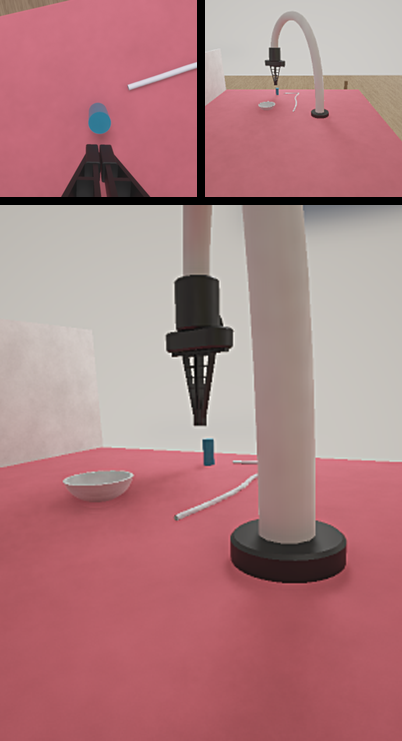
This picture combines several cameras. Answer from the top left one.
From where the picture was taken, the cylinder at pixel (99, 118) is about 16.8 centimetres away.
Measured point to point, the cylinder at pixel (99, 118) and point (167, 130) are 9.6 centimetres apart.
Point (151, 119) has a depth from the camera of 21.8 centimetres.
